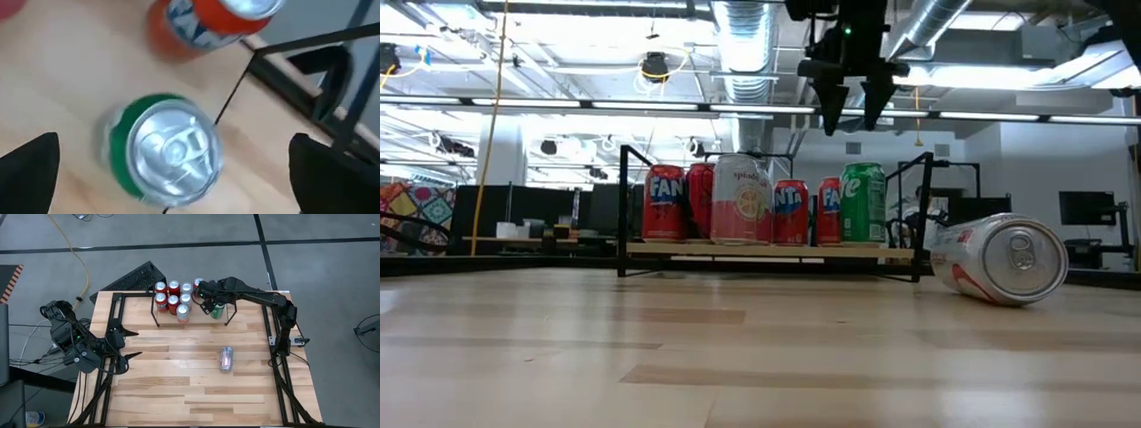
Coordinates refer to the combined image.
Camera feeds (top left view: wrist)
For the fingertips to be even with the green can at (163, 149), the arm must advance 0.061m.
